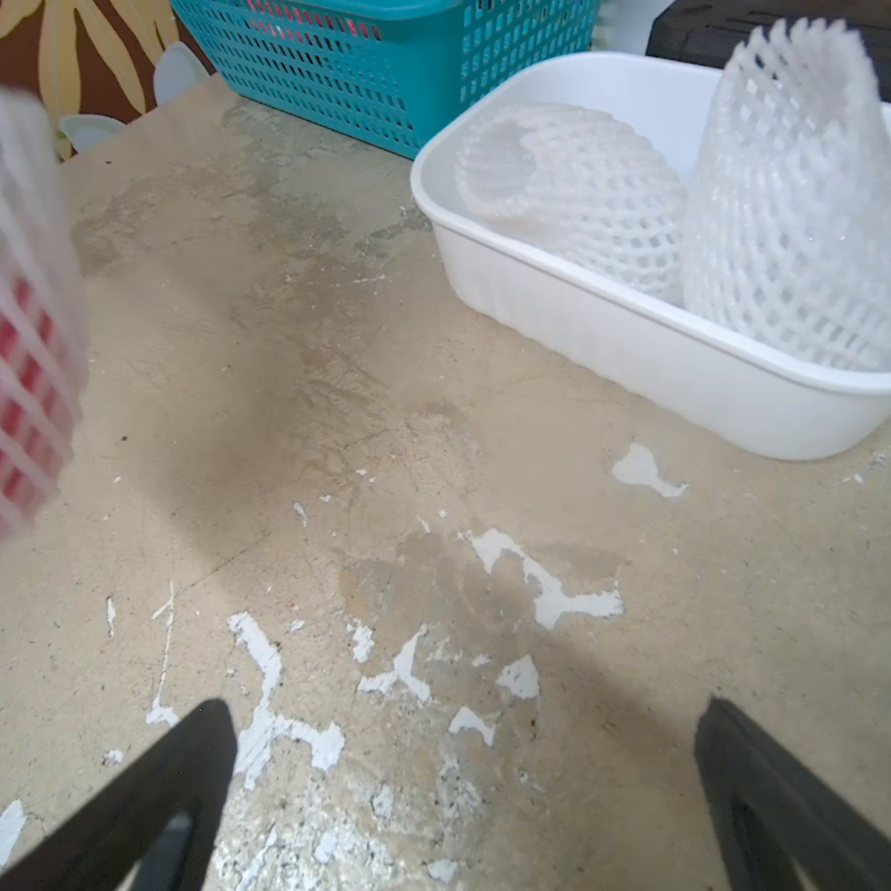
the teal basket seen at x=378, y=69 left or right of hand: Left.
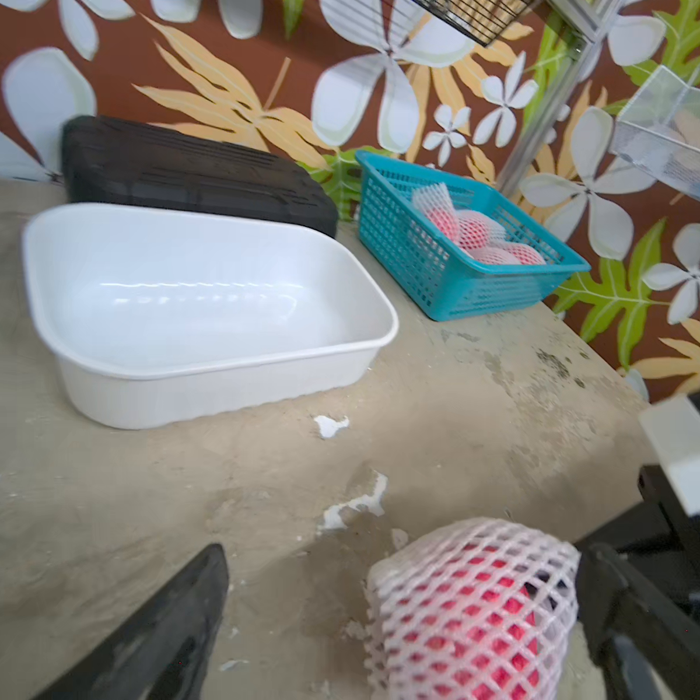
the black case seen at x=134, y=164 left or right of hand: Left.
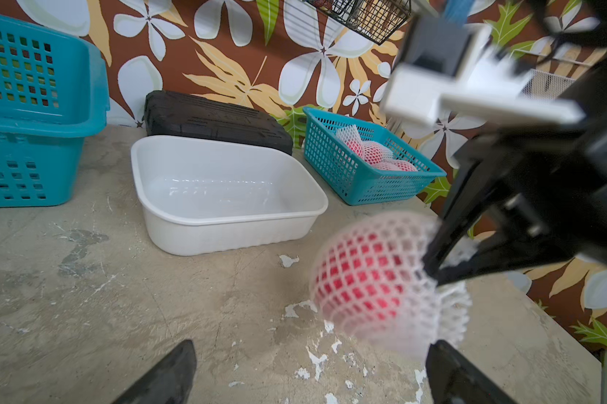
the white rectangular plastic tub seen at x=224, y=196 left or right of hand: Left.
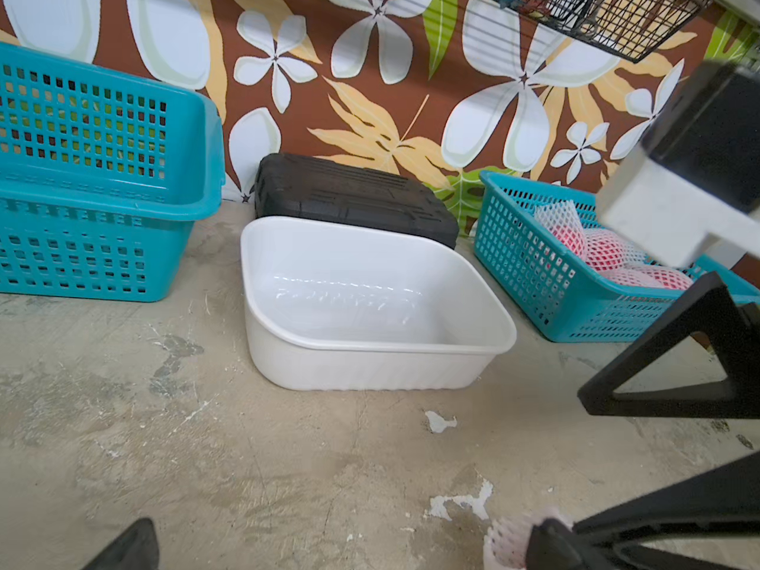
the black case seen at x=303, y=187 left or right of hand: Left.
